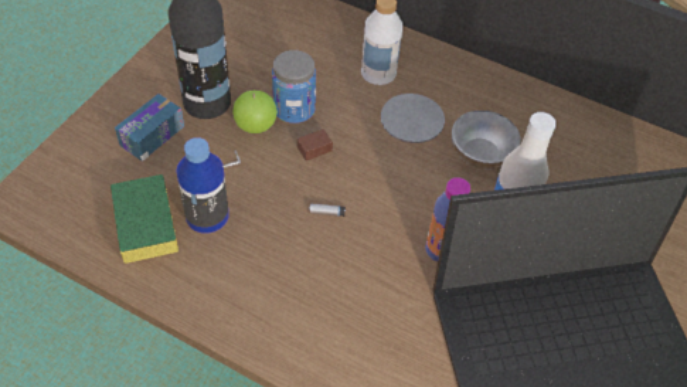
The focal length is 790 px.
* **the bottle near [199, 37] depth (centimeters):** 109
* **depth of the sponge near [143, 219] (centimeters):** 107
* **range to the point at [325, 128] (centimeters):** 123
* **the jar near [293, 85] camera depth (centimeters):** 116
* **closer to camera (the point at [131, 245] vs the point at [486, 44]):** point at [131, 245]
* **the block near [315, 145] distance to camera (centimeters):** 118
